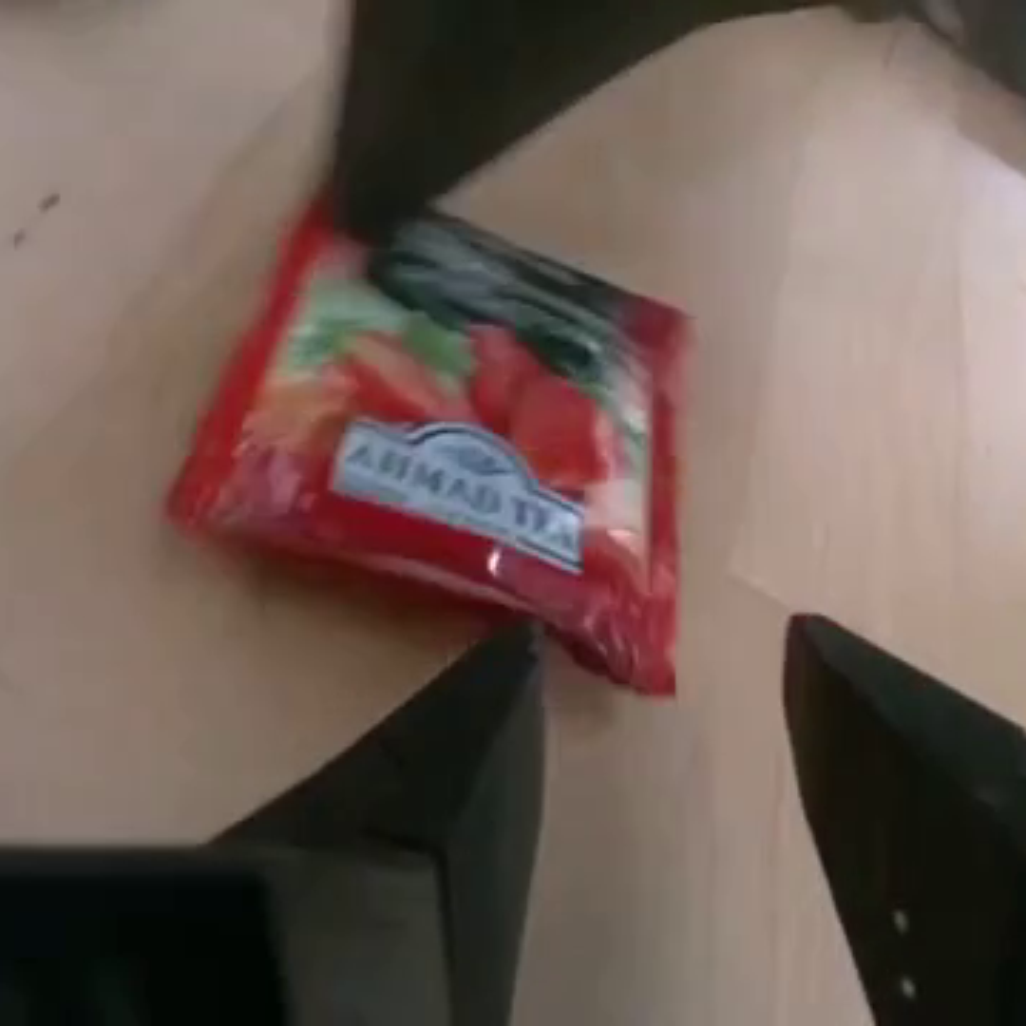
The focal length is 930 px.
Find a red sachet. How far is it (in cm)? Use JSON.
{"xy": [437, 431], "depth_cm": 11.9}
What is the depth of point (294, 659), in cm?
9.9
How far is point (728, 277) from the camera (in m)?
0.175
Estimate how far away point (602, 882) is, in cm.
10.8
